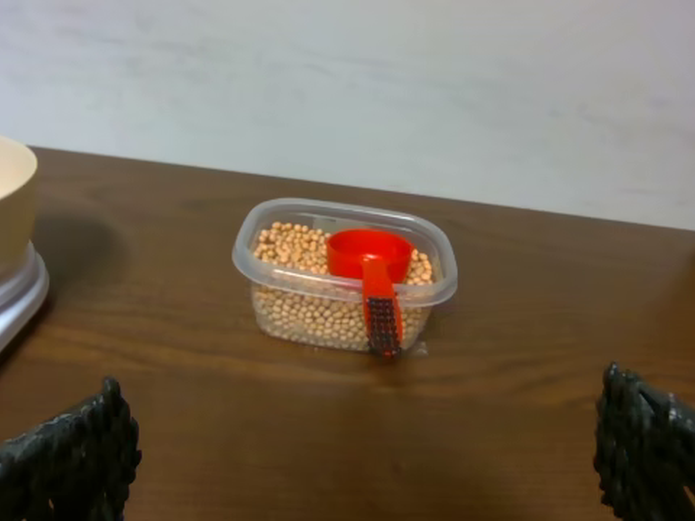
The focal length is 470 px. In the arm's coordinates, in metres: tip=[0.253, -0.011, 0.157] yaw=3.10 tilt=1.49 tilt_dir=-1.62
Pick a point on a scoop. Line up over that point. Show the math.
Scoop: pixel (371, 272)
Where the gripper would land: below the picture
Gap right in the picture: about 0.021 m
Gap up in the picture: about 0.202 m
Picture right, in the arm's axes = (cos(yaw), sin(yaw)) = (cos(3.10), sin(3.10)) = (-0.999, 0.042)
Picture up, in the arm's axes = (-sin(yaw), cos(yaw)) = (-0.042, -0.999)
Move = gap right * picture right + gap up * picture up = 0.021 * (-0.999, 0.042) + 0.202 * (-0.042, -0.999) = (-0.029, -0.201) m
Target = tip + move = (0.253, -0.011) + (-0.029, -0.201) = (0.224, -0.212) m
Distance to move = sqrt((-0.029)^2 + (-0.201)^2) = 0.203 m
Lined up before the move (within 0.02 m)? 0.203 >= 0.02, so no
